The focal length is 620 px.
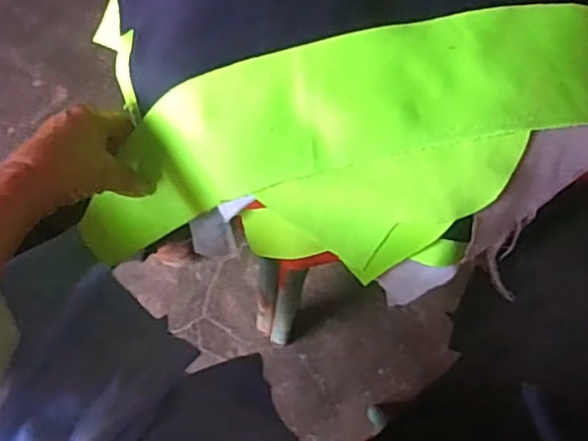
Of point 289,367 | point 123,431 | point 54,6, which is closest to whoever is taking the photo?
point 123,431

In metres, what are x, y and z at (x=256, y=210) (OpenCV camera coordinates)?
(-0.025, -0.008, 0.417)

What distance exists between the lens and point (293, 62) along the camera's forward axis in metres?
0.412

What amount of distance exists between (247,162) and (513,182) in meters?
0.177

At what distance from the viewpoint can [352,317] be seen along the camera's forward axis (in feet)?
2.724

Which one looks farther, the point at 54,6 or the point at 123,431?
the point at 54,6

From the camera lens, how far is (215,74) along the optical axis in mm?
420

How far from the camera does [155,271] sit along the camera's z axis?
827 mm

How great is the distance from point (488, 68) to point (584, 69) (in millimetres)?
71

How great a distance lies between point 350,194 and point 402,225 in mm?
40

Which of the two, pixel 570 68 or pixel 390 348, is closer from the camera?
pixel 570 68

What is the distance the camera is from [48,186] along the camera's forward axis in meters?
0.386

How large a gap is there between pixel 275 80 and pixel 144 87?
101 millimetres

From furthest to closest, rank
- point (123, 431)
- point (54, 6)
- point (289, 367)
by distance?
1. point (54, 6)
2. point (289, 367)
3. point (123, 431)

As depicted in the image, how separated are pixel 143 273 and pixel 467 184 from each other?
0.535 metres

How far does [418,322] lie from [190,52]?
0.531 metres

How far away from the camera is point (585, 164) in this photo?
0.426 metres

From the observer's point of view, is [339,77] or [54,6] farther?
[54,6]

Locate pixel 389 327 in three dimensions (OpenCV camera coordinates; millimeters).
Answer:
(126, 138, 829)

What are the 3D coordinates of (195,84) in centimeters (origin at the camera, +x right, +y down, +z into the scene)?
(-6.8, -9.5, 42.1)

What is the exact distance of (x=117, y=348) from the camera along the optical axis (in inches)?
16.42

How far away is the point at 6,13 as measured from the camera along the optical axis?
0.897 m

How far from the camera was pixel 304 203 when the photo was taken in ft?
1.343
